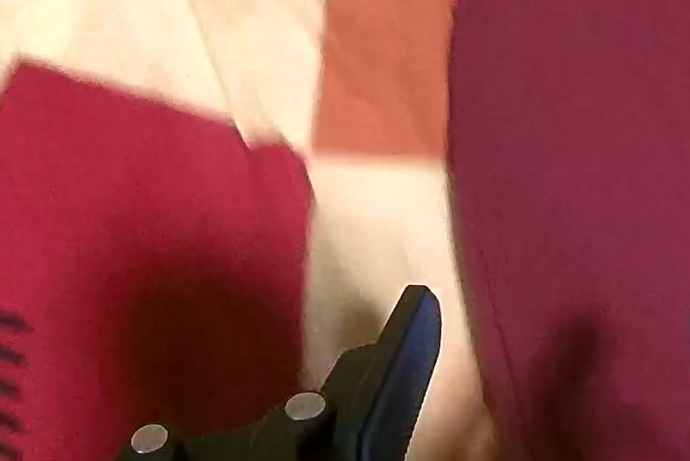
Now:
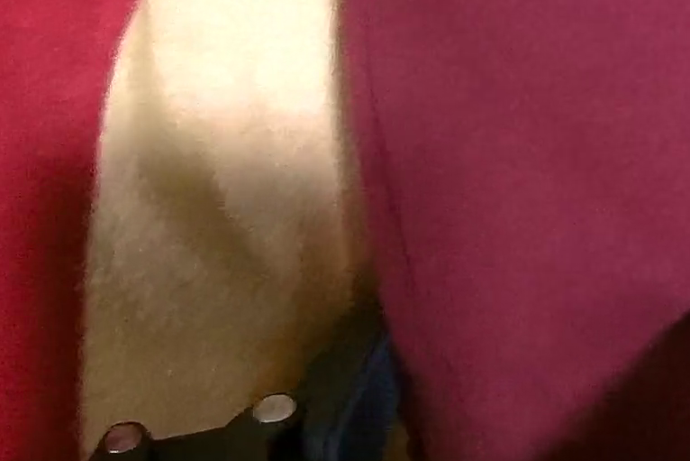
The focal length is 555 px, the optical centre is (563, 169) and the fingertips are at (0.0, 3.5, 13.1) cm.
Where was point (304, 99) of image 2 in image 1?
[440, 266]
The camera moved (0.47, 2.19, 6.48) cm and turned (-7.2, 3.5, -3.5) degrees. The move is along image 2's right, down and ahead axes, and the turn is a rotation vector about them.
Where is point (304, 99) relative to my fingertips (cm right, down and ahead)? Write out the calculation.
Same point in image 1: (440, 266)
Lens distortion: too large to triangulate
Estimated depth ≈ 11.3 cm
Right of the camera ≈ -5.7 cm
Down from the camera ≈ -1.6 cm
From the fingertips = (right, down, depth) − fingertips = (-5.7, -1.6, 11.3) − (0.0, 3.5, 13.1) = (-5.7, -5.1, -1.8) cm
Between the fingers? no
